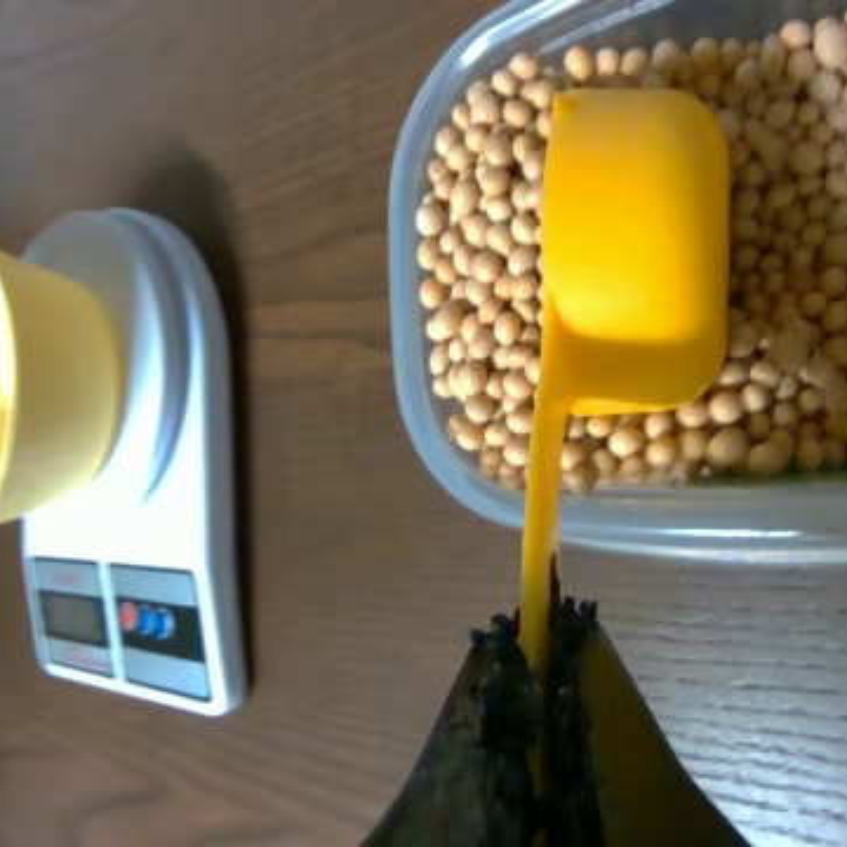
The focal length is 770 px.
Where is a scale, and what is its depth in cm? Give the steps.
Position in the image: (130, 542)
Edge pixels: (112, 210), (138, 696)
Size in the image = √((138 - 112)² + (696 - 210)²) = 487 px
Physical size ≈ 21.3 cm
Distance = focal length × physical size / size in the image = 770 × 21.3 / 487 = 33.7 cm
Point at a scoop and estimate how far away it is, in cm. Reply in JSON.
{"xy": [636, 154], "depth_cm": 12.4}
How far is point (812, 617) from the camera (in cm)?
19.8
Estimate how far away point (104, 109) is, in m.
0.396
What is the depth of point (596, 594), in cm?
23.3
